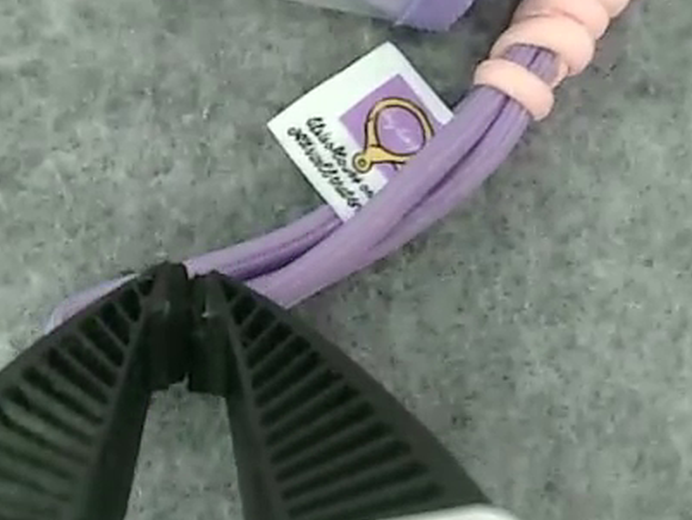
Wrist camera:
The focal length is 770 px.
### would the small white label be more than 1.5cm across
Return a boolean.
True

### Give me the range from the camera to the small white label.
About 14.4cm.

